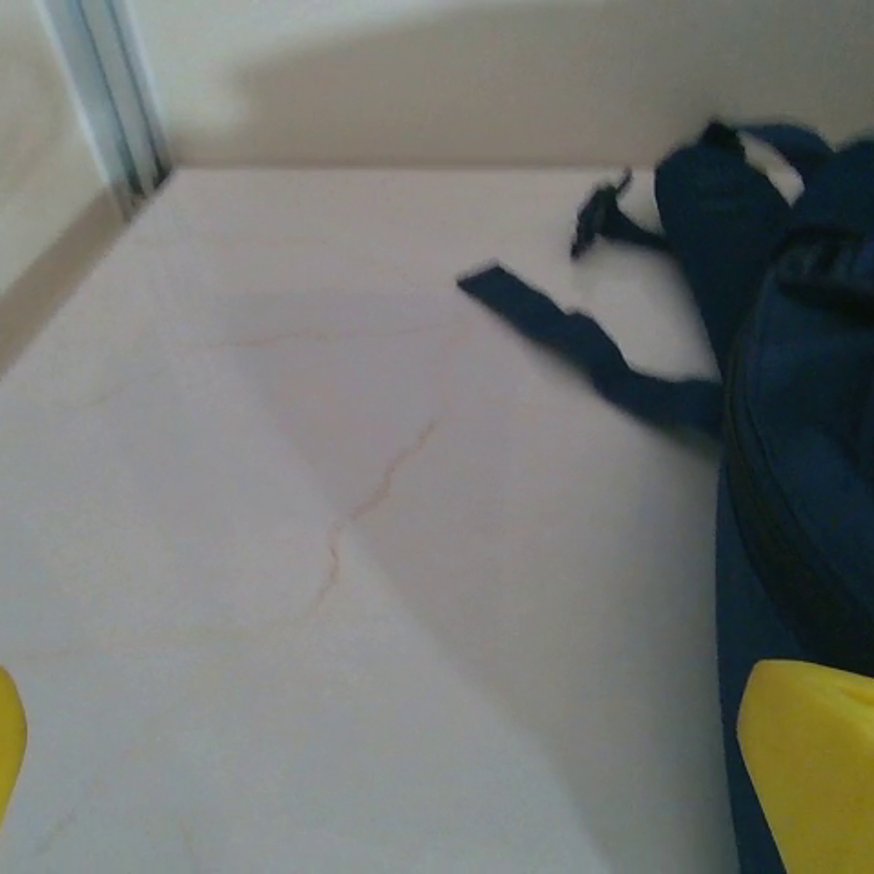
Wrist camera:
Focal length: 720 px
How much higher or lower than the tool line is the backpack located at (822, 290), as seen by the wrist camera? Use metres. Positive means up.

+0.009

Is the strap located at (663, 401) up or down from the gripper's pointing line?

down

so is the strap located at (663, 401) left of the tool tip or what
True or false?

False.

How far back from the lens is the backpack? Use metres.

0.237

